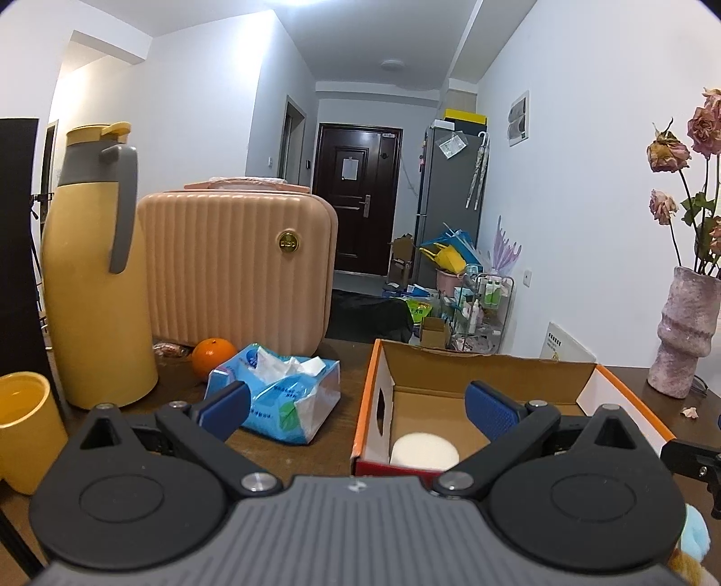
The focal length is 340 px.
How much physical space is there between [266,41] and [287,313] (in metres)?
2.806

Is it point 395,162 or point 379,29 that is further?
point 395,162

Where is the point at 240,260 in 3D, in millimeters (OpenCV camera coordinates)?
(-151, -52, 407)

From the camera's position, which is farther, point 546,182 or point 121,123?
point 546,182

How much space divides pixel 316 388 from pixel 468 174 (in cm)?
282.0

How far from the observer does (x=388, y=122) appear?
4.065 metres

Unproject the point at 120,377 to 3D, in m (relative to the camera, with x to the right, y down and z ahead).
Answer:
(-0.258, 0.083, 0.291)

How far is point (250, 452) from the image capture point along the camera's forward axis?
28.2 centimetres

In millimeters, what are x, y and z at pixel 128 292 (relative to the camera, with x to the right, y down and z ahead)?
(-237, -9, 286)

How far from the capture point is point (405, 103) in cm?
393.0

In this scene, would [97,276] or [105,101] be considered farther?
[105,101]

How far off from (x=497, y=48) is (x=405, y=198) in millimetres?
2487

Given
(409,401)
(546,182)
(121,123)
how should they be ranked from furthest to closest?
(546,182)
(409,401)
(121,123)

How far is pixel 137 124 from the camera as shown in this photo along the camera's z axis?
2.289 meters

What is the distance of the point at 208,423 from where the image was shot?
99 mm

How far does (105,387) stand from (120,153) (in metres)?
0.238

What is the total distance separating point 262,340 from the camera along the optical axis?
1.425 feet

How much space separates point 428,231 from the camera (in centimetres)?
285.1

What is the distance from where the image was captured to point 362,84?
3773 mm

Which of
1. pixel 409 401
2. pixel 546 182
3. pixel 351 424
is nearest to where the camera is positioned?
pixel 351 424

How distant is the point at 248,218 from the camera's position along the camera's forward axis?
393 millimetres

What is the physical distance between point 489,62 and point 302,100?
213.5cm

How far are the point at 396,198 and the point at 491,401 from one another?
14.876 ft
